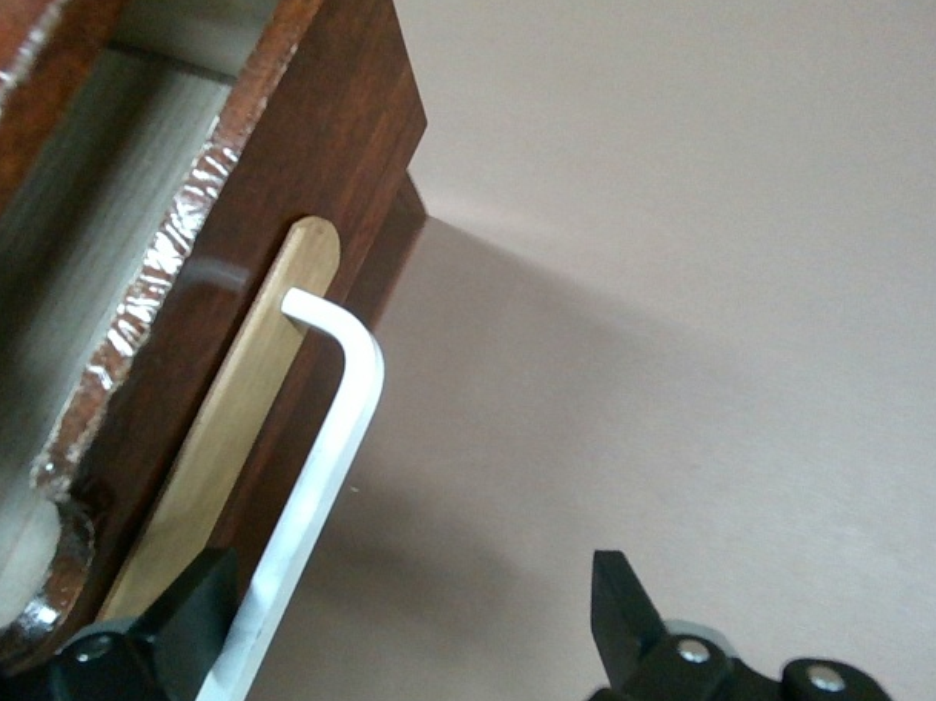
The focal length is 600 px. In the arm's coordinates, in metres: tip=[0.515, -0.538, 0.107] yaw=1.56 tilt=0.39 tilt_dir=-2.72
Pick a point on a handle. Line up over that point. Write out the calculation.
Handle: at (318, 489)
Spot straight below the gripper: (478, 556)
Offset right in the image ~ -0.014 m
Offset up in the image ~ 0.024 m
Image right, in the arm's axes = (cos(yaw), sin(yaw)) = (cos(1.56), sin(1.56)) = (0.011, 1.000)
Image up, in the arm's axes = (-sin(yaw), cos(yaw)) = (-1.000, 0.011)
Move = offset right * image right + offset up * image up = -0.014 * (0.011, 1.000) + 0.024 * (-1.000, 0.011) = (-0.024, -0.014) m
New position = tip + move = (0.515, -0.538) + (-0.024, -0.014) = (0.491, -0.552) m
Distance to move = sqrt((-0.024)**2 + (-0.014)**2) = 0.028 m
Lined up to begin with (within 0.02 m)? 0.028 >= 0.02, so no
